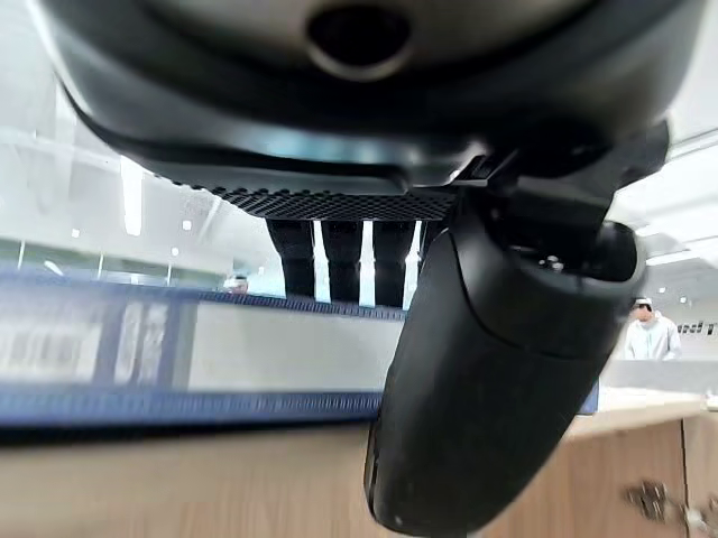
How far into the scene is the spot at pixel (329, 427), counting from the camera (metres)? Roughly 0.10 metres
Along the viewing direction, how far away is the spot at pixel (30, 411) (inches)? Roughly 3 inches
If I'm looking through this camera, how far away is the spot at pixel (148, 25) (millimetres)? Roughly 42 millimetres
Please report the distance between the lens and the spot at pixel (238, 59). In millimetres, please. Roughly 47 millimetres
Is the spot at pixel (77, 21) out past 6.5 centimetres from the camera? No
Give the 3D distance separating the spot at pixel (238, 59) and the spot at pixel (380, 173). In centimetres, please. Roughly 3 centimetres
